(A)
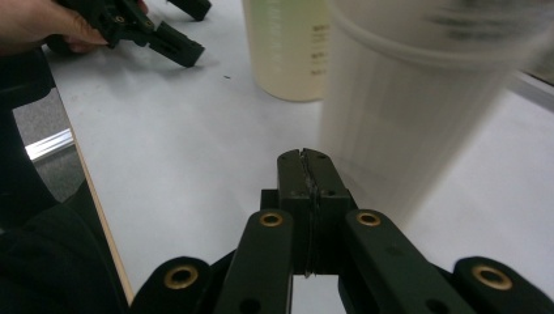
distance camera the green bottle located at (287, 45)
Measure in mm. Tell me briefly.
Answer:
Depth: 180 mm.
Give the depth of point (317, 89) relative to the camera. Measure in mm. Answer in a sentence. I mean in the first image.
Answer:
It's roughly 208 mm from the lens.
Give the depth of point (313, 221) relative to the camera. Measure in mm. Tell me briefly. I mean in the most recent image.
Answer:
About 80 mm.
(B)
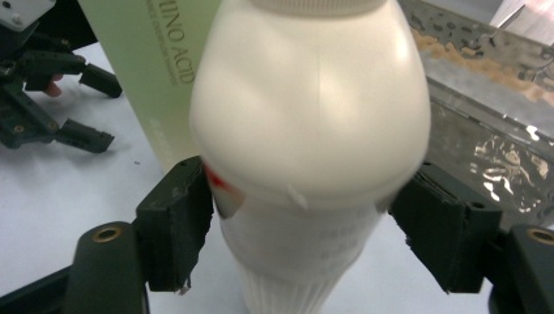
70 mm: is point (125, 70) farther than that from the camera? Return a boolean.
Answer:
True
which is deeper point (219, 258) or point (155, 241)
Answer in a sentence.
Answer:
It would be point (219, 258).
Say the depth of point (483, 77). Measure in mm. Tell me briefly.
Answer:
306 mm from the camera.
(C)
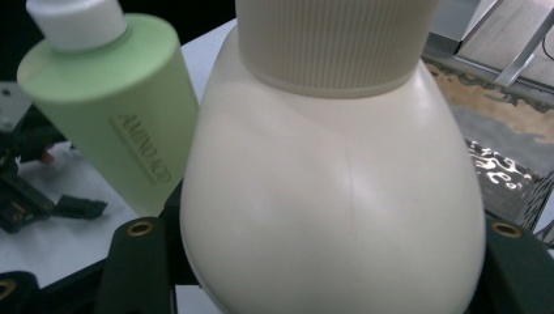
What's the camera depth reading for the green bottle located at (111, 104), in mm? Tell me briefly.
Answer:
Maybe 129 mm.
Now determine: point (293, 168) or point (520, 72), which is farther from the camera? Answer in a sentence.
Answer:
Point (520, 72) is deeper.
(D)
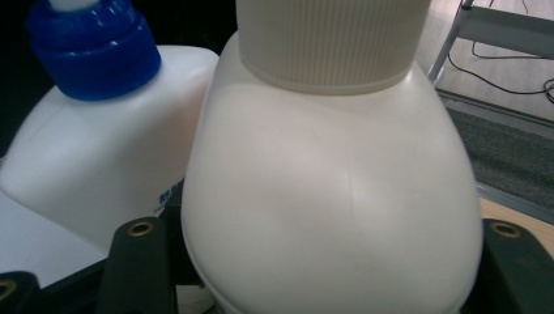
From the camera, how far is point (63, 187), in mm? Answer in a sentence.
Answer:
It's 95 mm away.
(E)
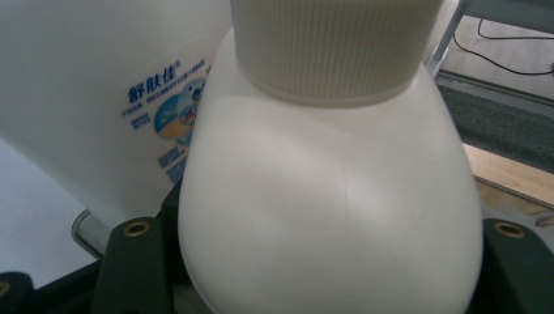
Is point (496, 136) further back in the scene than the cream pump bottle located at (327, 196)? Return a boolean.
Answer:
True
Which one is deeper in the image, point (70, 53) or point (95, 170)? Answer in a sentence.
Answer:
Point (95, 170) is further away.
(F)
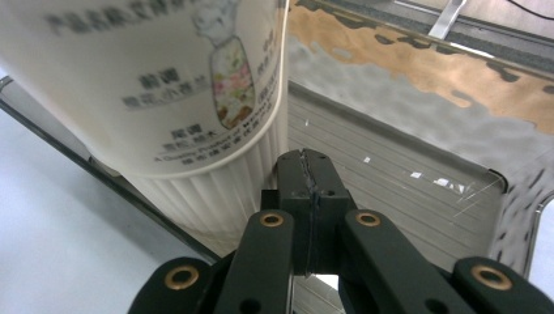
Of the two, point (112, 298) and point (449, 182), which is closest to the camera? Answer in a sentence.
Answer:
Point (112, 298) is closest.
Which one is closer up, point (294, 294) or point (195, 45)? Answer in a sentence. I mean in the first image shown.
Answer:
Point (294, 294) is in front.
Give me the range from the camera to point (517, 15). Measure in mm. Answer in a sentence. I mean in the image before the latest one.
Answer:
I'd estimate 1162 mm.
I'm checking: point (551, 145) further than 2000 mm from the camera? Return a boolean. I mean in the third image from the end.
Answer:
False
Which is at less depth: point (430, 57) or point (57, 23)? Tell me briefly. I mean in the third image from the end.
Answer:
point (57, 23)
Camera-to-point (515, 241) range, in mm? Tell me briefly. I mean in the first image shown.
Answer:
Depth: 147 mm.
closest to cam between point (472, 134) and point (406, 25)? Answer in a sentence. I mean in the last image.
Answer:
I'd say point (472, 134).
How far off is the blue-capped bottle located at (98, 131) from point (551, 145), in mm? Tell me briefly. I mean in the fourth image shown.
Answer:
About 1652 mm.
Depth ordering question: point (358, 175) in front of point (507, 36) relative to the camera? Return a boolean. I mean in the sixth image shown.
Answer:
True
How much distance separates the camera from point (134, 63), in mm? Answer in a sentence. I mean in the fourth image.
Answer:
It's about 97 mm away.
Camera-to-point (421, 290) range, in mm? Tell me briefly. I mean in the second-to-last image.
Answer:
About 57 mm from the camera.
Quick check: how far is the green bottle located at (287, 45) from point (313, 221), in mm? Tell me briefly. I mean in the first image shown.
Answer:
Best guess: 134 mm.
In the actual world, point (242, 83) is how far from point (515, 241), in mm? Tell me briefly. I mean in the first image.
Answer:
About 207 mm.
